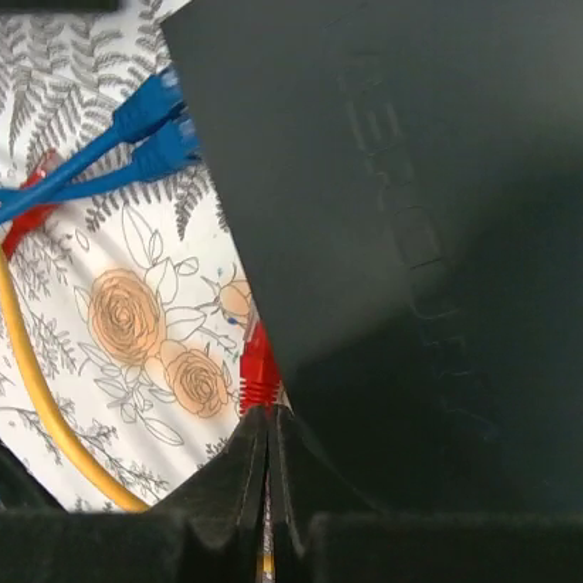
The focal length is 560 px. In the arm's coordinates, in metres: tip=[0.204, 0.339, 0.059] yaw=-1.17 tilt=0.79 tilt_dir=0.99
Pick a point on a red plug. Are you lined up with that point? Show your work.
Red plug: pixel (260, 375)
Where the gripper would land, going straight down: (292, 403)
Error right in the image ≈ -0.017 m
Error up in the image ≈ 0.004 m
Image right, in the arm's axes = (cos(yaw), sin(yaw)) = (cos(-1.17), sin(-1.17)) = (0.390, -0.921)
Image up, in the arm's axes = (-sin(yaw), cos(yaw)) = (0.921, 0.390)
Move = error right × image right + error up × image up = -0.017 × (0.390, -0.921) + 0.004 × (0.921, 0.390) = (-0.003, 0.017) m
Goal = tip + move = (0.204, 0.339) + (-0.003, 0.017) = (0.201, 0.356) m
Length of the move = √((-0.003)² + 0.017²) = 0.017 m
Lined up (within 0.02 m)? 0.017 < 0.02, so yes
